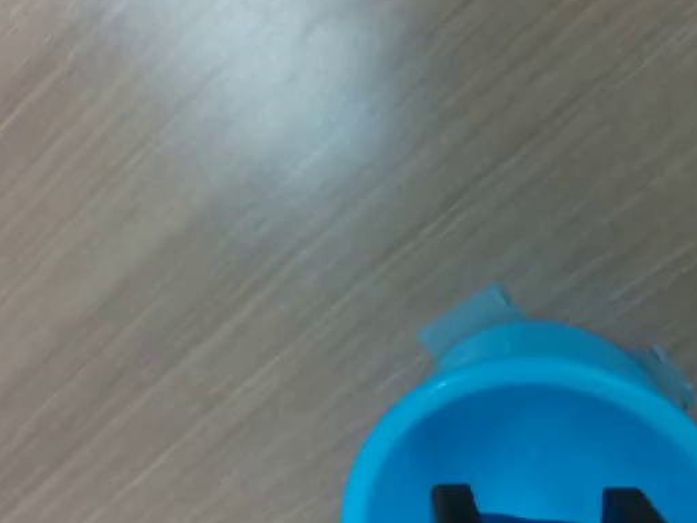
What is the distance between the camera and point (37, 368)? 0.319 m
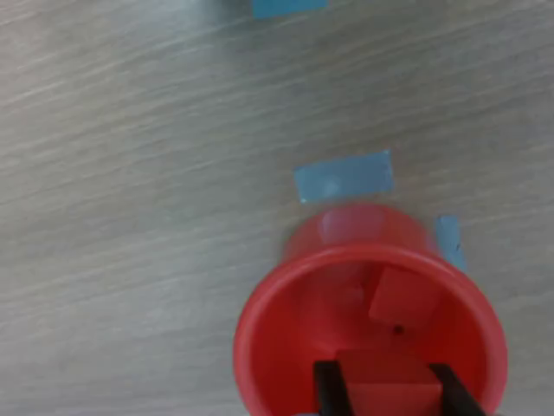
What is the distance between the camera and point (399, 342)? 0.249 m
